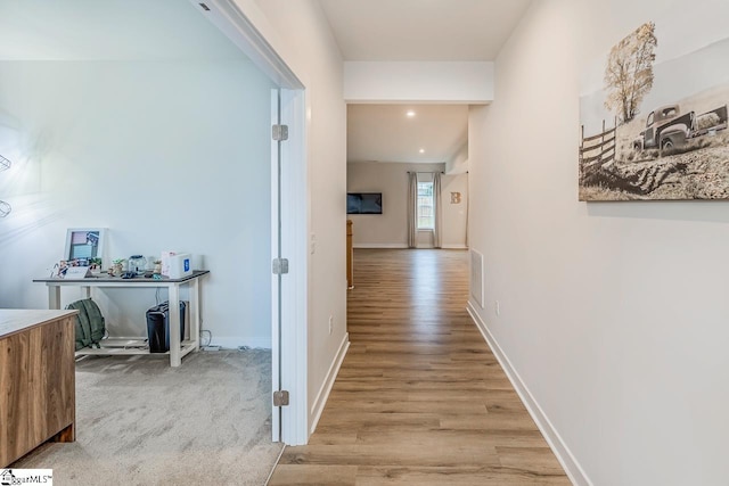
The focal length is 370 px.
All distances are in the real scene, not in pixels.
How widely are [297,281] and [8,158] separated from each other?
327 centimetres

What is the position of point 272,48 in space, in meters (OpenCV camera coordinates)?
(-0.37, -0.78, 1.51)

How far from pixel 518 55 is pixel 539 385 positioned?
2.22m

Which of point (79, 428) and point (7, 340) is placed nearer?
point (7, 340)

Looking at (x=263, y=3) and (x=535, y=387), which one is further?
(x=535, y=387)

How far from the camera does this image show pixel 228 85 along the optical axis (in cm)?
338

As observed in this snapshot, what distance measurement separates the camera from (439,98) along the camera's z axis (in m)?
3.37

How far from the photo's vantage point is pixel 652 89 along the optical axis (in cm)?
117

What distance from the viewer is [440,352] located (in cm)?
339

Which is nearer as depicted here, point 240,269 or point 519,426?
point 519,426

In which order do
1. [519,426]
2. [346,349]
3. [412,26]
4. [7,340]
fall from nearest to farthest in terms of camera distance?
[7,340] → [519,426] → [412,26] → [346,349]

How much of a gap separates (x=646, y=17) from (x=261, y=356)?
3273 mm

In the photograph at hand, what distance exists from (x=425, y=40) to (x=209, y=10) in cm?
217

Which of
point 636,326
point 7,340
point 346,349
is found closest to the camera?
point 636,326

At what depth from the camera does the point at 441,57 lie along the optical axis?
3.27m

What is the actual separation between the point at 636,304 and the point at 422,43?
2.51 m

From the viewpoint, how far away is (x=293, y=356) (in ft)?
6.62

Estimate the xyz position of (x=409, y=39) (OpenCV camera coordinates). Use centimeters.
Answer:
(35, -158, 291)

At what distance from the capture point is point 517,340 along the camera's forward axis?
106 inches

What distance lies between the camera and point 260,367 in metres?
3.09

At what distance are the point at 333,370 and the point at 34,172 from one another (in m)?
3.23

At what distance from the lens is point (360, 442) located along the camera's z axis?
6.76 feet

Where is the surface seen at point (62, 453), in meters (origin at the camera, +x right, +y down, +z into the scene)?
(-1.58, 1.10, 1.96)
